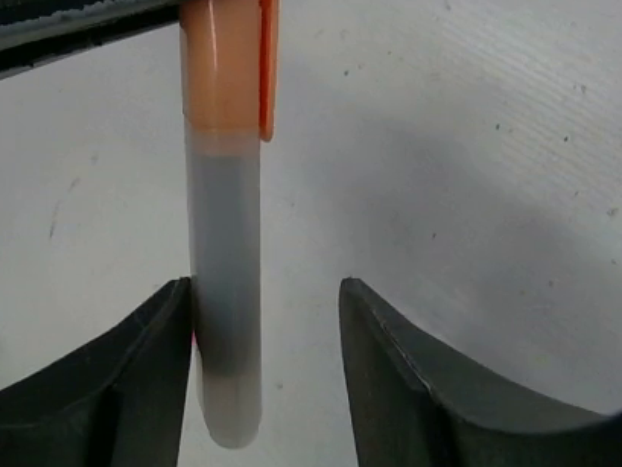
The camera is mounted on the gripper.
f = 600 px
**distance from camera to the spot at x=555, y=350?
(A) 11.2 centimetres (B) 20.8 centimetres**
B

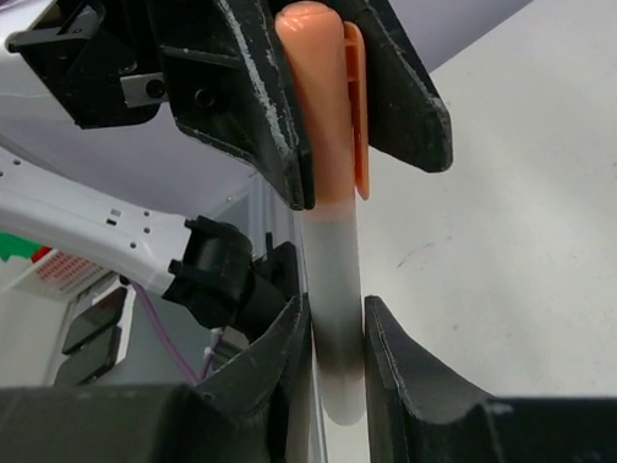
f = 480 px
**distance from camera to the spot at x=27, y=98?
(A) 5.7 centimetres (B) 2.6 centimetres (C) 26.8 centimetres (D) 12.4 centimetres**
C

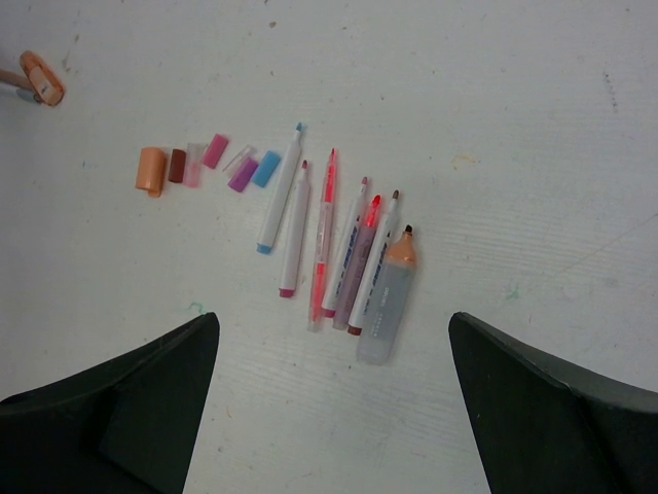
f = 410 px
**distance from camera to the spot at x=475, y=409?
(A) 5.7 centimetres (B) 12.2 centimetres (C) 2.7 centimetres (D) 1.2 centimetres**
B

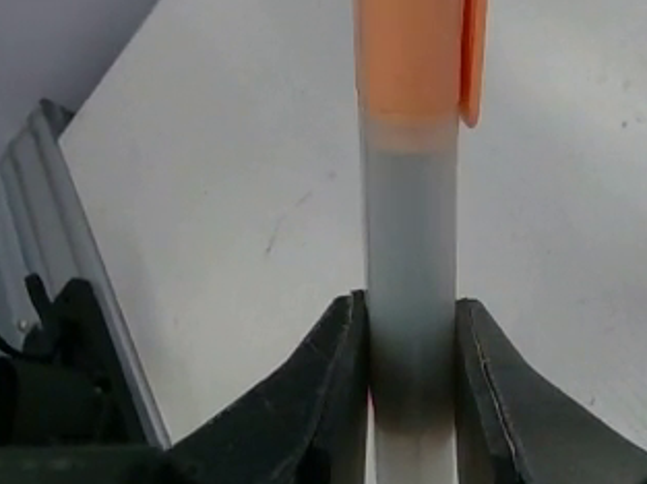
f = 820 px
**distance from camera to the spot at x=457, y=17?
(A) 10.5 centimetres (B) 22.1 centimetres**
A

